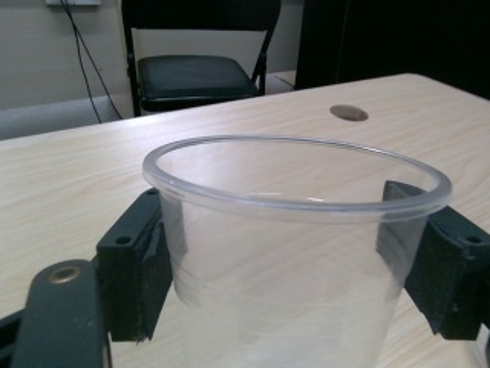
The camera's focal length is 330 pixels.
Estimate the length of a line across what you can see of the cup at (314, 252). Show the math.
True size ≈ 5.3 cm
Edges: (170, 252), (415, 252)
Apparent size = 415 - 170 = 245 px
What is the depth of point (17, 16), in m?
1.051
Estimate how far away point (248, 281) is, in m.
0.065
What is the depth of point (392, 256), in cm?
6.5
